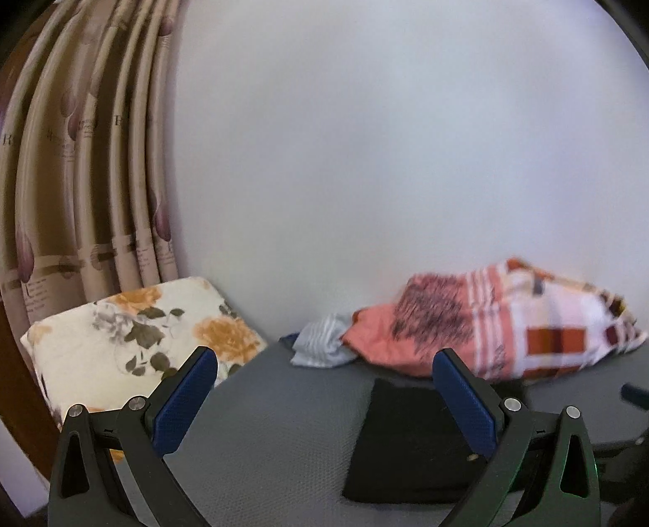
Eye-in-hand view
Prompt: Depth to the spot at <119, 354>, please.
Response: 37.8 centimetres

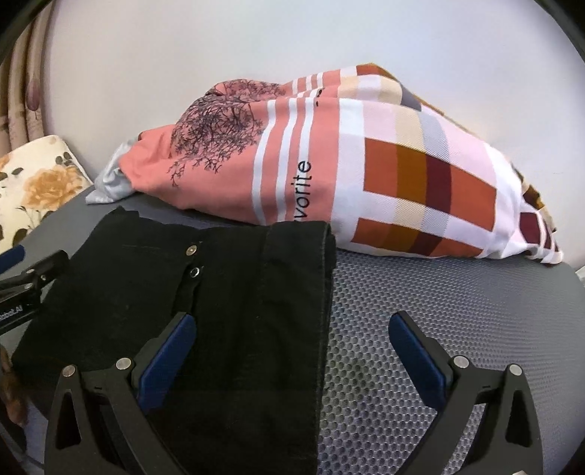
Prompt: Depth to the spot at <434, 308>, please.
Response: 17.4 centimetres

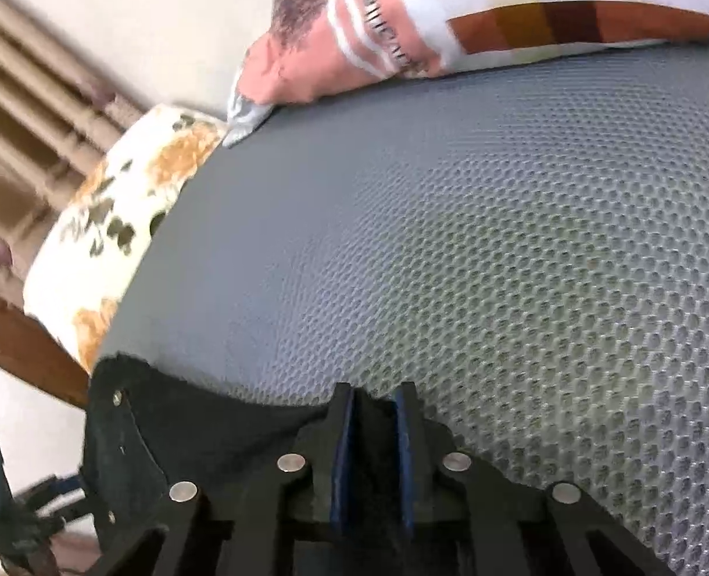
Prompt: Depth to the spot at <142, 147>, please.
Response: 68.2 centimetres

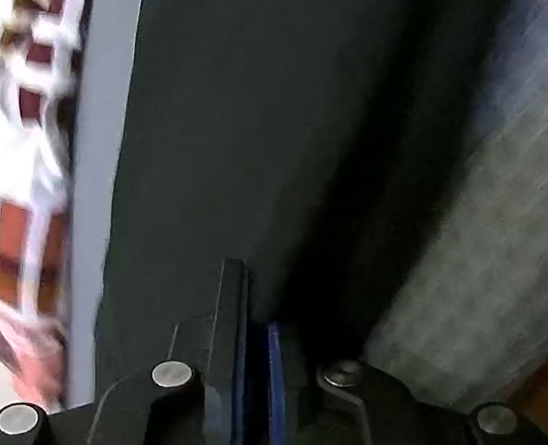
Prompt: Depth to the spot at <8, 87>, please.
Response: 56.4 centimetres

